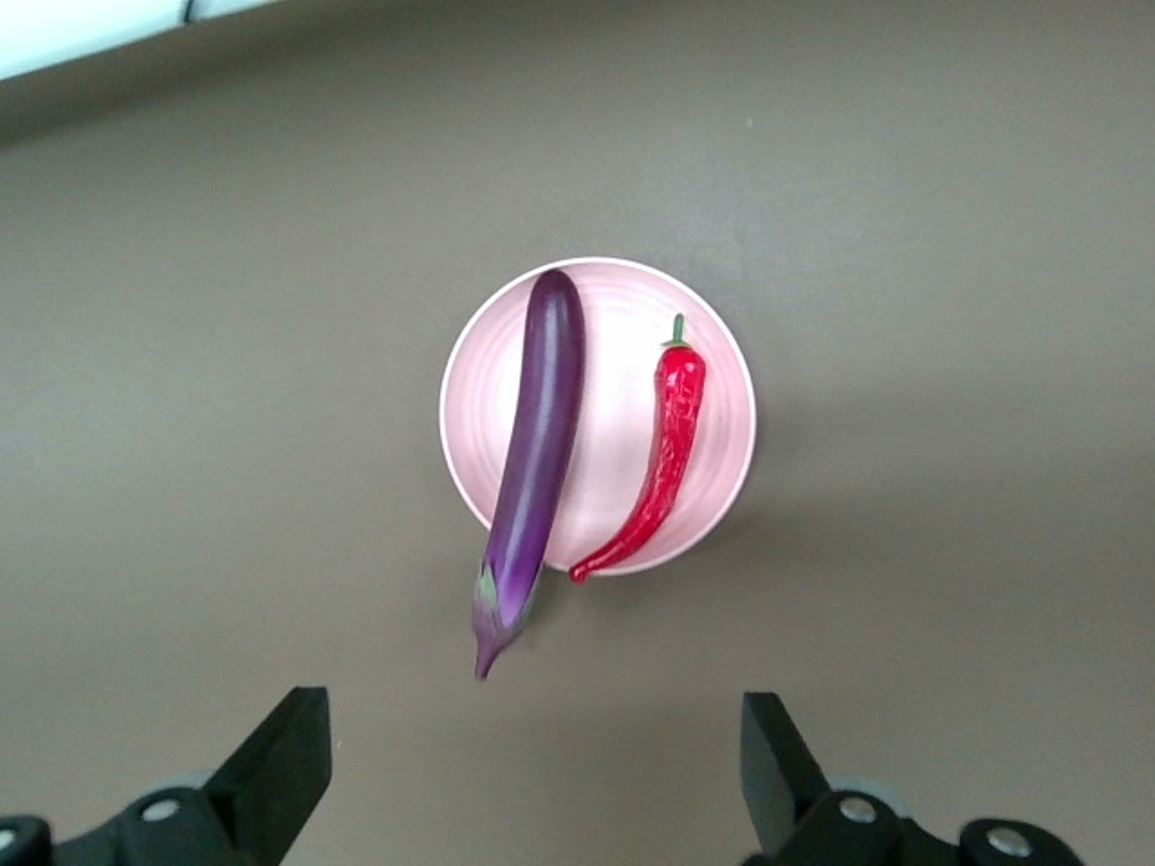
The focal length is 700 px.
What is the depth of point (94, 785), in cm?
56.5
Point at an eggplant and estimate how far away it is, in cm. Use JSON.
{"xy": [536, 462], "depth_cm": 41.9}
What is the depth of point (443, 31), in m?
0.439
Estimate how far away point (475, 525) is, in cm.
48.1
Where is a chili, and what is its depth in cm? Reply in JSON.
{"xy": [665, 462], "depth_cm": 42.7}
